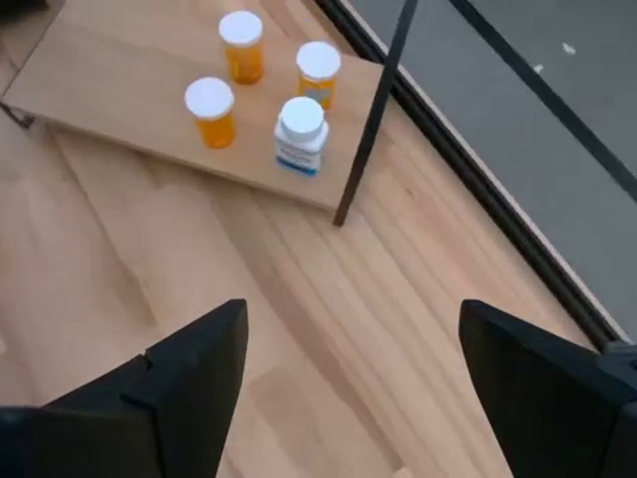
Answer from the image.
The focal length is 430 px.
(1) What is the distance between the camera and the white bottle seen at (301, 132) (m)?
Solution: 0.391 m, roughly.
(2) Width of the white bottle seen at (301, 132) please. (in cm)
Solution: Best guess: 4.9 cm.
